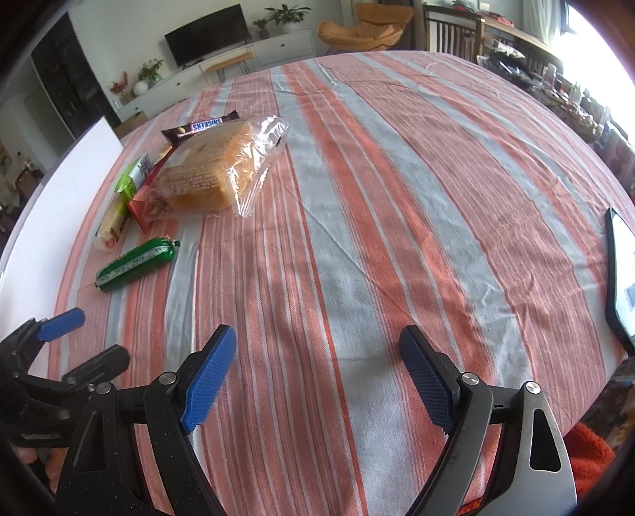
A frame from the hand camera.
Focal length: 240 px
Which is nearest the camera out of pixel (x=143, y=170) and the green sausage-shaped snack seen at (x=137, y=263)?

The green sausage-shaped snack seen at (x=137, y=263)

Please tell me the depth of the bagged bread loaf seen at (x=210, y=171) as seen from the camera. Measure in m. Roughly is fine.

0.15 meters

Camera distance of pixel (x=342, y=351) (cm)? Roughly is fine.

12 centimeters

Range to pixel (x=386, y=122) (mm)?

221 millimeters

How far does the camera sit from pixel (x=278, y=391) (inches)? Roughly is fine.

4 inches

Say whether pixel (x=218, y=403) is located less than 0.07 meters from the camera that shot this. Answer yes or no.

No

